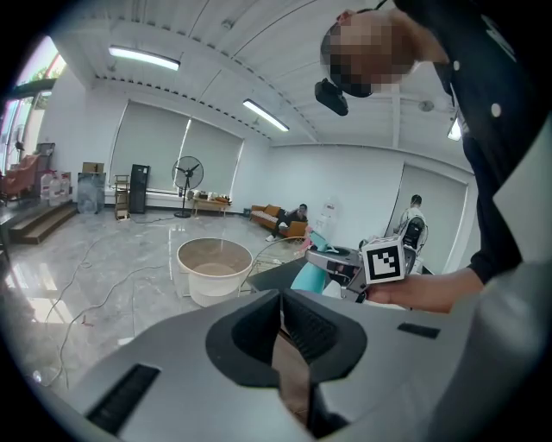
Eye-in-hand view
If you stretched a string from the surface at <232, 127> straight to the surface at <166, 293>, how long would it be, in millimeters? About 4075 mm apart.
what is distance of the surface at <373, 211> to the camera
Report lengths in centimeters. I'd estimate 237.5 cm.
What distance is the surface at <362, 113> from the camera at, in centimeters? 159.9 cm or so.
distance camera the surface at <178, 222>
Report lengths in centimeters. Somewhere near 232.4 cm.
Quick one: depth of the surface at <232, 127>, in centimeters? Maybe 314.8 cm.
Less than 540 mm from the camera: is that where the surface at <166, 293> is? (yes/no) no
